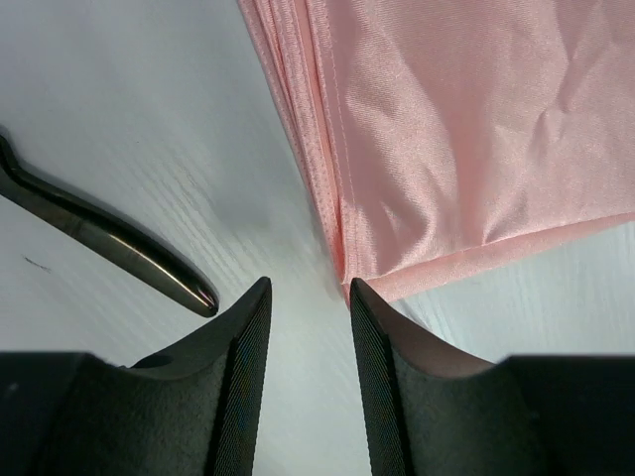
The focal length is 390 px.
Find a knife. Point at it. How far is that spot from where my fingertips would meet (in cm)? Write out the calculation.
Where the fingertips would meet: pixel (309, 288), depth ≈ 14.9 cm
Knife: pixel (119, 243), depth ≈ 15.7 cm
Forward = object depth - fingertip depth = 15.7 - 14.9 = 0.8 cm
Right of the fingertips ≈ -7.7 cm
Down from the fingertips ≈ -1.7 cm
Total distance = √(forward² + right² + down²) = √(0.8² + (-7.7)² + (-1.7)²) = 7.9 cm
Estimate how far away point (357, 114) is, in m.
0.155
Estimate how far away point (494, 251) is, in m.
0.196
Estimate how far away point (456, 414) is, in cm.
4.9
